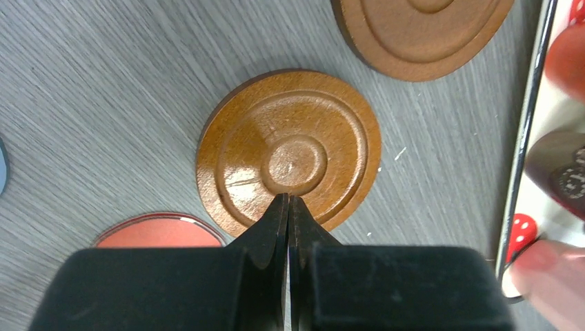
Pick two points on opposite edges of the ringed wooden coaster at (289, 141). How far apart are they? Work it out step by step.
True size ≈ 10.5 cm
Edge pixels: (197, 157), (380, 145)
Size in the image = √((380 - 197)² + (157 - 145)²) = 183 px
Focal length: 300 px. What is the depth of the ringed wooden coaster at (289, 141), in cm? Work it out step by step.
Distance = focal length × true size / size in the image = 300 × 10.5 / 183 = 17.2 cm
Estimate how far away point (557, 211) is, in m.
0.291
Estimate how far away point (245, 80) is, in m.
0.150
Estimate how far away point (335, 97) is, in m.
0.157
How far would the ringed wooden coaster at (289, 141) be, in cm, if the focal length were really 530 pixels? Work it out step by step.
Distance = focal length × true size / size in the image = 530 × 10.5 / 183 = 30.4 cm
